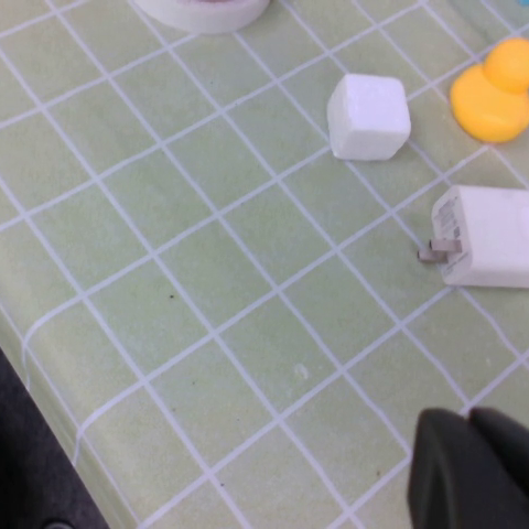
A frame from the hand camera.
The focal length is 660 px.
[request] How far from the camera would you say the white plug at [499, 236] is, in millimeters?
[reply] The camera sees the white plug at [499, 236] at a depth of 321 mm.
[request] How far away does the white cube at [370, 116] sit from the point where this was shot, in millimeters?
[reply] Relative to the camera, the white cube at [370, 116] sits at a depth of 338 mm.
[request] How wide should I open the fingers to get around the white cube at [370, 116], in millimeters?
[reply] For the white cube at [370, 116], the width is 42 mm.
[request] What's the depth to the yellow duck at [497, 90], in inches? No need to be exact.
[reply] The yellow duck at [497, 90] lies at roughly 14 in from the camera.
